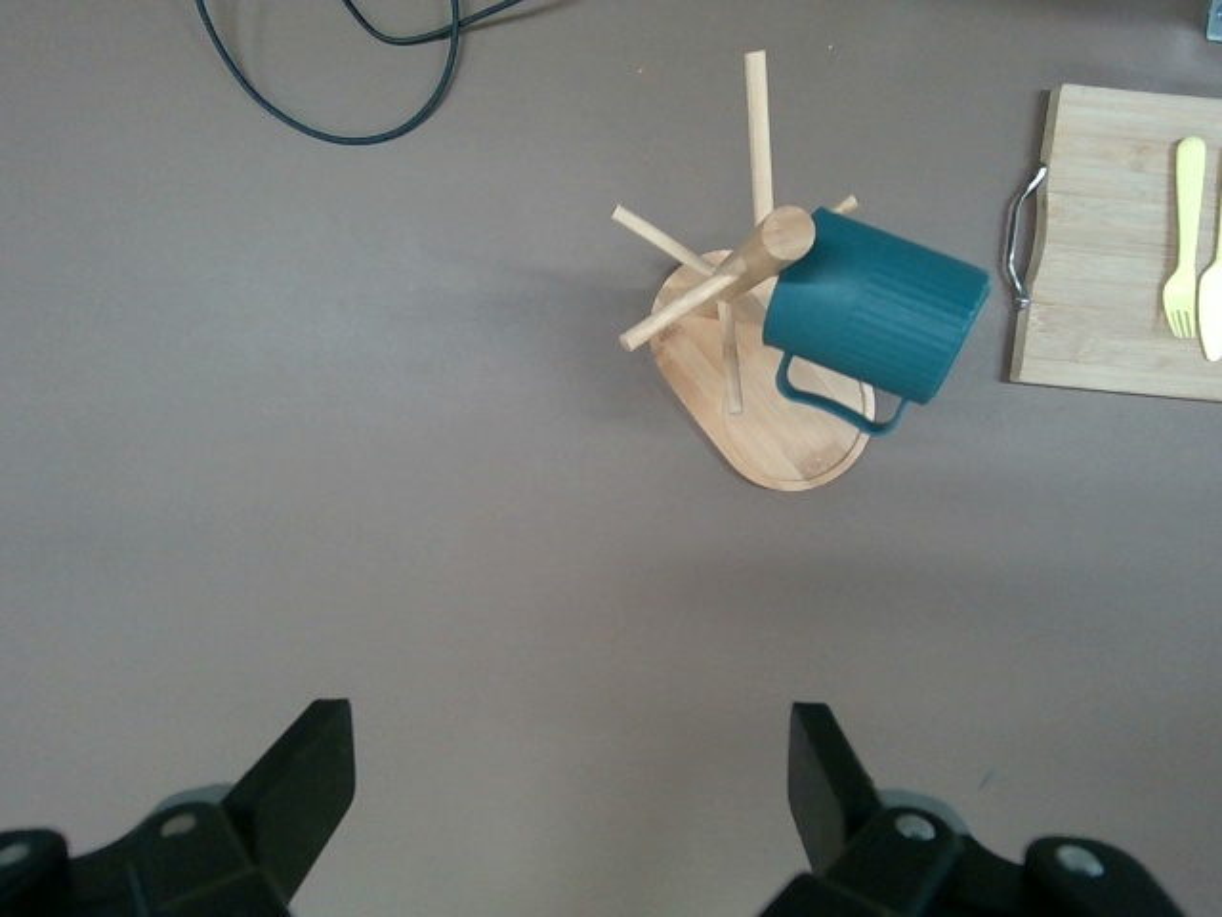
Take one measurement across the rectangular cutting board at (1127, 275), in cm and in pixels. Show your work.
Real size ≈ 23.8 cm
Endpoints: (1115, 390), (1146, 94)
Size in pixels = sqrt((1146 - 1115)^2 + (390 - 94)^2) = 298 px
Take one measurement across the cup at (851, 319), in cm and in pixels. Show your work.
Real size ≈ 9.4 cm
Endpoints: (777, 286), (951, 364)
Size in pixels = sqrt((951 - 777)^2 + (364 - 286)^2) = 191 px
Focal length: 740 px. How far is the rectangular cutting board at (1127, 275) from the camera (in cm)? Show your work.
Depth = focal length * real size / size in pixels = 740 * 23.8 / 298 = 59.1 cm
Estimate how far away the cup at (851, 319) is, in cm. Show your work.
Depth = focal length * real size / size in pixels = 740 * 9.4 / 191 = 36.4 cm
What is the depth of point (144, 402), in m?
0.616
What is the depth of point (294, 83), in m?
0.592
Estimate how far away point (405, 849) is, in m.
0.663
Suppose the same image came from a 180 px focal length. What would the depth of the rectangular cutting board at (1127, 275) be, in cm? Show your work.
Depth = focal length * real size / size in pixels = 180 * 23.8 / 298 = 14.4 cm
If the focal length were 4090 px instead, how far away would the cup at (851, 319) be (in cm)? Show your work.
Depth = focal length * real size / size in pixels = 4090 * 9.4 / 191 = 201.3 cm
